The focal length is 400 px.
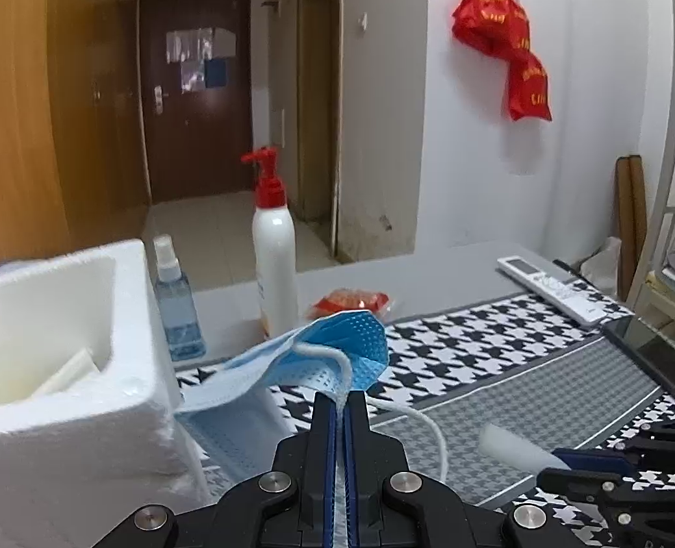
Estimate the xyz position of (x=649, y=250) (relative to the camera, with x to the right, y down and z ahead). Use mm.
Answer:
(1144, -108, 1144)

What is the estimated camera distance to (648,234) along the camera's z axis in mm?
1134

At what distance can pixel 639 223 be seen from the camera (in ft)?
6.12

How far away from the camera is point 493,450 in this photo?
0.21 m

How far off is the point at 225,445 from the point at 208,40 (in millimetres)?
3849

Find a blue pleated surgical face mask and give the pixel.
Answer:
(327,344)

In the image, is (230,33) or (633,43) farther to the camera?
(230,33)

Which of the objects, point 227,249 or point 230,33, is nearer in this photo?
point 227,249

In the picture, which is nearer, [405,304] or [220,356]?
[220,356]

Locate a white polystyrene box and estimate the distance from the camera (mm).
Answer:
(9, 386), 222 mm

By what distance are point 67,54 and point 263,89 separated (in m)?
2.57

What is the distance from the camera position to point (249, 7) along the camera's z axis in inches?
120.20

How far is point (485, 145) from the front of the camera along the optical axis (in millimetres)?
1462

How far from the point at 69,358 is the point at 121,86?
2.70 m

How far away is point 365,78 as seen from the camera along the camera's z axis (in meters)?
1.68

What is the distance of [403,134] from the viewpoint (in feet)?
4.87

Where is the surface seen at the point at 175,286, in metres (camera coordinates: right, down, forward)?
(-0.156, 0.011, 0.363)

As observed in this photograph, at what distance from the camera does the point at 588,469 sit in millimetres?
189

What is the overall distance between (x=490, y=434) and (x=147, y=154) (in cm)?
381.2
